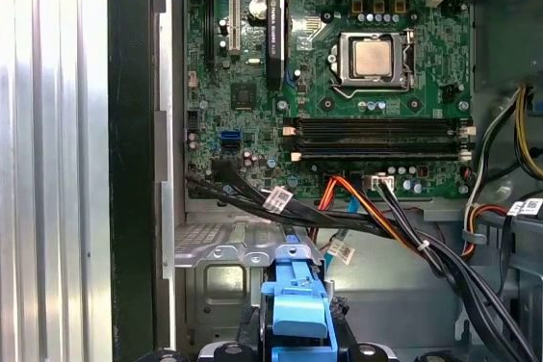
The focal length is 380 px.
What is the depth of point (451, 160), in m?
0.328
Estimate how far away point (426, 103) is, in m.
0.327
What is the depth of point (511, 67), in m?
0.288
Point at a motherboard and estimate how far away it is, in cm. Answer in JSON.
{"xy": [328, 46], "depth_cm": 32.4}
